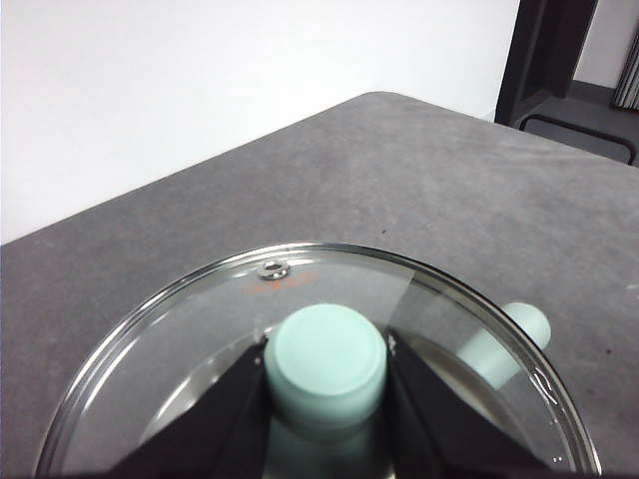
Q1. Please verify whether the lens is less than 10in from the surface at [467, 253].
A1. no

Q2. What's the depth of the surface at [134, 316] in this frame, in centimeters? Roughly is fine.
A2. ~16cm

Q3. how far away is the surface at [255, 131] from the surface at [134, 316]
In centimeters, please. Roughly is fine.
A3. ~57cm

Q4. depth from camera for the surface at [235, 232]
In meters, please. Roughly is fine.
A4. ~0.52m

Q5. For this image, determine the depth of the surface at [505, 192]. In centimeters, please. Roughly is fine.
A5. ~60cm

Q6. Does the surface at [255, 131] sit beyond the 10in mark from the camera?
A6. yes

